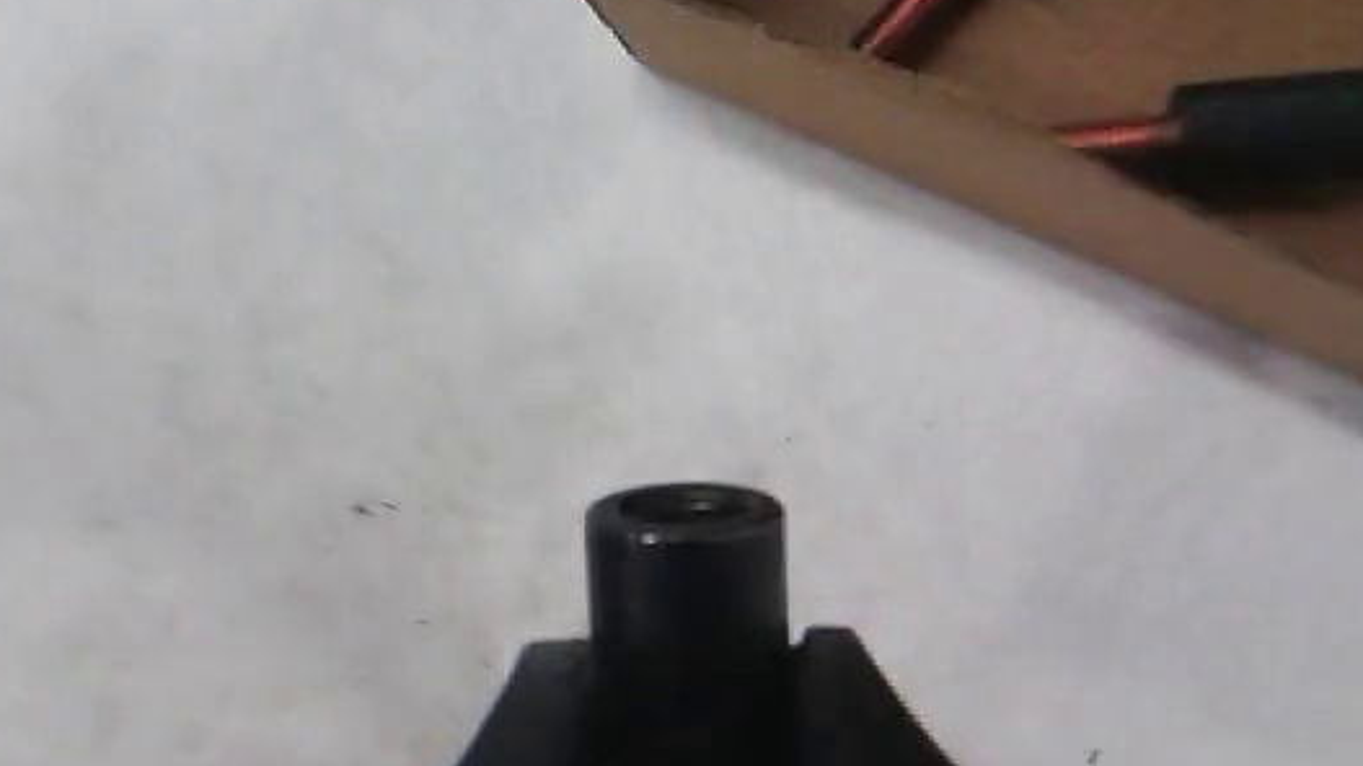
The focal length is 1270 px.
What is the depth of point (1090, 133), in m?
0.193
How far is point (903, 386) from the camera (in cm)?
20.3
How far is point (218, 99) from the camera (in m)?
0.222
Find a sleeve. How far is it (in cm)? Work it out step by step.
Location: (686, 580)
Edge pixels: (601, 704), (790, 698)
Apparent size = √((790 − 601)² + (704 − 698)²) = 189 px
True size ≈ 1.5 cm
Distance = focal length × true size ÷ apparent size = 1270 × 1.5 ÷ 189 = 10.1 cm
